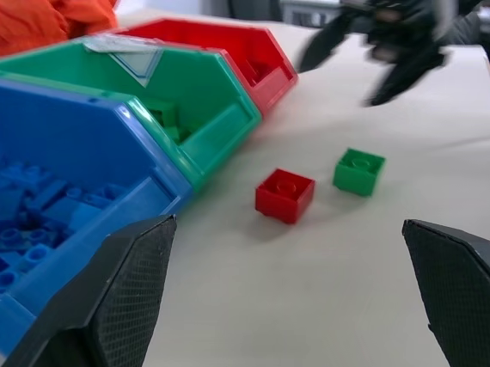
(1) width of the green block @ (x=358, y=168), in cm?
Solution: Close to 2.9 cm.
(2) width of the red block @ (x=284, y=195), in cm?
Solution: Close to 3.5 cm.
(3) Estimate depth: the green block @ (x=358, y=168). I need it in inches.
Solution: Approximately 9.6 in.
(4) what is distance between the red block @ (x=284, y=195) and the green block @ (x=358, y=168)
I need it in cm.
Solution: Approximately 6.4 cm.
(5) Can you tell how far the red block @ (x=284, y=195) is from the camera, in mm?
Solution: Looks like 218 mm.
